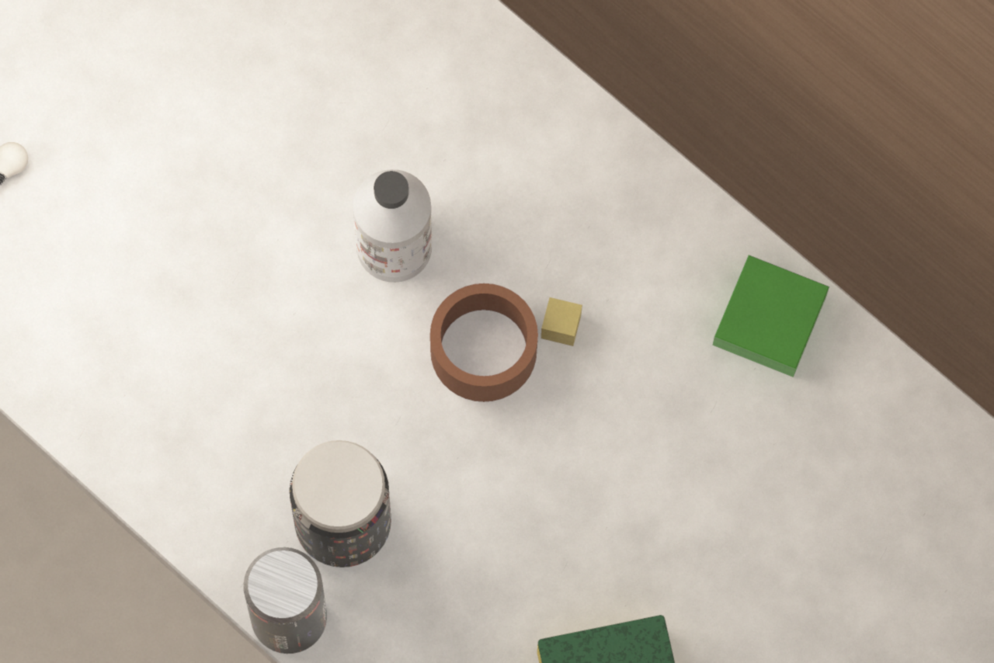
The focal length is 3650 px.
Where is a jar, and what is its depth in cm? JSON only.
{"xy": [340, 504], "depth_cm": 306.9}
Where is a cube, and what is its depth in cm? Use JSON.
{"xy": [561, 321], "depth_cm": 322.1}
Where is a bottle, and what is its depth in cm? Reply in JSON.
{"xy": [393, 225], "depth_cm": 314.8}
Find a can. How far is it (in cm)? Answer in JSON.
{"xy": [285, 600], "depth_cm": 304.8}
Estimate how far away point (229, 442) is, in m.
3.22
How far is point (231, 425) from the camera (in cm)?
322.0
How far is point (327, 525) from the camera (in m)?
3.06
